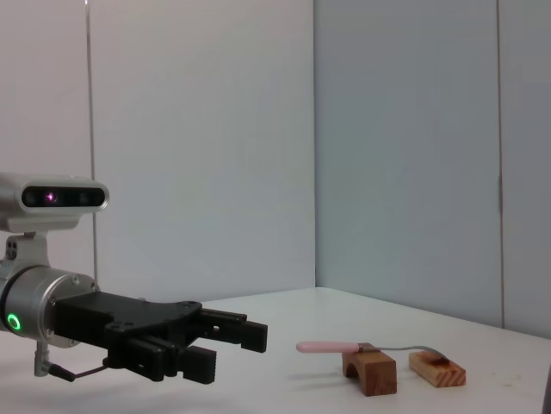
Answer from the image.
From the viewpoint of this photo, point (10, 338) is 67 cm away.
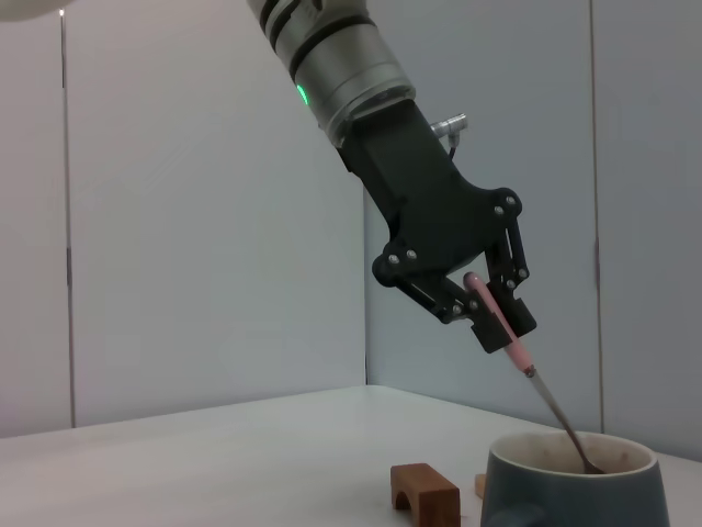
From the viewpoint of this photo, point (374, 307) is 100 cm away.
